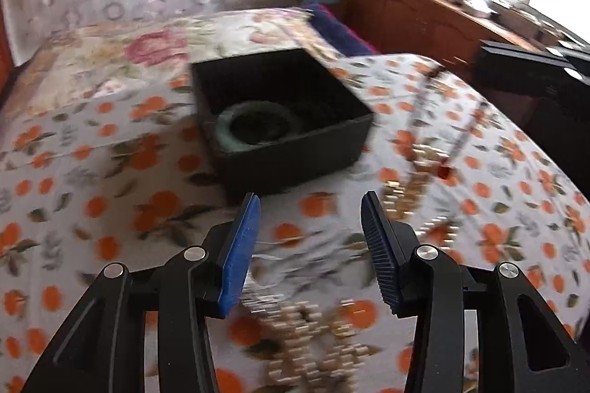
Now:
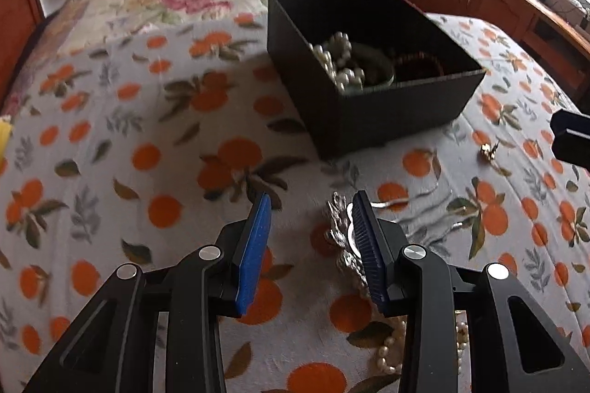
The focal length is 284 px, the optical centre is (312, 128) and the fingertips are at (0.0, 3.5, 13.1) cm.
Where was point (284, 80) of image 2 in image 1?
[204, 138]
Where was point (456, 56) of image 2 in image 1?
[351, 104]
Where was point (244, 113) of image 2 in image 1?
[170, 170]
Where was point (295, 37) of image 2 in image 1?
[203, 105]
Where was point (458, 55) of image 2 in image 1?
[352, 103]
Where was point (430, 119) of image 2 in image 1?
[327, 165]
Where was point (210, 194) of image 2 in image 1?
[141, 235]
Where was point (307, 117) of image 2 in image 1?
[216, 171]
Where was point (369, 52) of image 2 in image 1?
[273, 108]
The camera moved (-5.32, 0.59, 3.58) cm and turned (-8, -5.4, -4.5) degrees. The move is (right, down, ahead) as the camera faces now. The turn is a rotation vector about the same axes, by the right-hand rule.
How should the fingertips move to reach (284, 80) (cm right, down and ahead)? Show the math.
Match in image 1: (204, 138)
Lens distortion: too large to triangulate
Depth by eye: about 21.4 cm
Right of the camera = (x - centre x) * depth / focal length = (284 - 312) * 21.4 / 284 = -2.1 cm
Down from the camera = (y - centre y) * depth / focal length = (80 - 128) * 21.4 / 284 = -3.6 cm
From the fingertips = (right, down, depth) - fingertips = (-2.1, -3.6, 21.4) - (0.0, 3.5, 13.1) = (-2.1, -7.1, 8.3) cm
Between the fingers? no
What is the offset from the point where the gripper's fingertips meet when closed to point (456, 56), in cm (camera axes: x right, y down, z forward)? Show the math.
Match in image 1: (351, 104)
Lens distortion: too large to triangulate
Depth by eye: about 19.9 cm
Right of the camera: about 11.4 cm
Down from the camera: about -5.7 cm
From the fingertips = (right, down, depth) - fingertips = (11.4, -5.7, 19.9) - (0.0, 3.5, 13.1) = (11.4, -9.2, 6.8) cm
Between the fingers? no
